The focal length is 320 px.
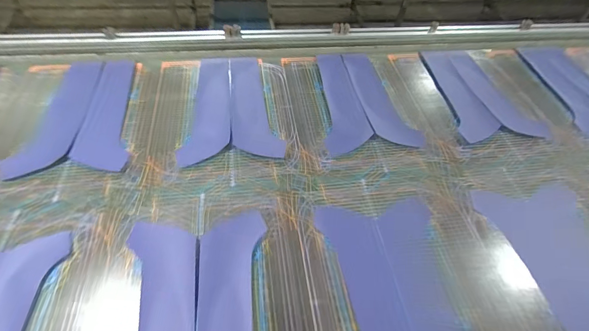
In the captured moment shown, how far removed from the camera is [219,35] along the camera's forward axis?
3.805ft

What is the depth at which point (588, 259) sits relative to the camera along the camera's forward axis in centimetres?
76.6

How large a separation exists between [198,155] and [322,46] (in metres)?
0.639

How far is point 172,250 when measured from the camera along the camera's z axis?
2.154ft

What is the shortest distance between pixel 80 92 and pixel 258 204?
2.145ft

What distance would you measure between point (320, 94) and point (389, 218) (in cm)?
46.9

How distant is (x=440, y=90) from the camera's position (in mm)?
1093

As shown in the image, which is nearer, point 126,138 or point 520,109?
point 126,138

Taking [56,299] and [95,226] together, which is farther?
[95,226]

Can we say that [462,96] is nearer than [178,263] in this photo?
No

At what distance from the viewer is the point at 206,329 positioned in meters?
0.570

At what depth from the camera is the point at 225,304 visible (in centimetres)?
58.6

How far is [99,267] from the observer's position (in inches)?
25.17

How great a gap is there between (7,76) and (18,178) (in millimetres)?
453

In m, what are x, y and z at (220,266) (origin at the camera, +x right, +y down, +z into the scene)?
(-0.141, 0.193, 0.609)

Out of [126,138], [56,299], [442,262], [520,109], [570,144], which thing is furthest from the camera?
[520,109]

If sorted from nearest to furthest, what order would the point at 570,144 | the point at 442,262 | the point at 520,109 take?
the point at 442,262 < the point at 570,144 < the point at 520,109

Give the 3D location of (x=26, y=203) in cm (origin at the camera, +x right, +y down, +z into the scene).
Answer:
(-60.7, 8.7, 72.1)

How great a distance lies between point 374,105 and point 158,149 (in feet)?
2.145

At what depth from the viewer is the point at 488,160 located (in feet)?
2.880

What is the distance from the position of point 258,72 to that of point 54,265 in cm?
76.0

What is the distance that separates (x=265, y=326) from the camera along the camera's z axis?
0.587 m

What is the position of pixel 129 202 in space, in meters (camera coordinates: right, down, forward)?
(-0.381, 0.086, 0.733)
